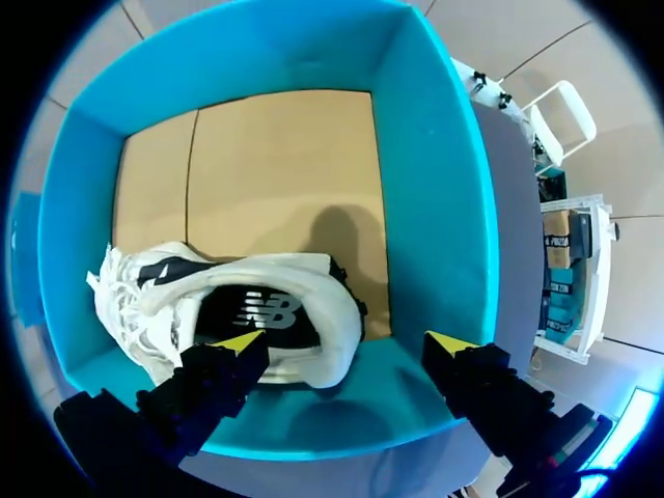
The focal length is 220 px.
For the surface at (441, 242) and the surface at (324, 83), which is farther from the camera? Tell me briefly.
Answer: Probably the surface at (324, 83).
For the surface at (459, 104) and the surface at (391, 312), which is farther from the camera? Tell me briefly.
Answer: Probably the surface at (391, 312).
For the surface at (376, 169) and the surface at (506, 273), which is farther from the camera? Tell me briefly.
Answer: Probably the surface at (506, 273).
Under 75 millimetres from the camera, the surface at (452, 296)? (Y/N)
Answer: N
how far apart the surface at (459, 104) and the surface at (391, 312)
Tell me briefly.
Answer: Roughly 193 millimetres in a straight line.
If I drew a straight line from the surface at (376, 169) to the surface at (441, 242), how long would it be? Tell me briefly.
Answer: approx 122 millimetres
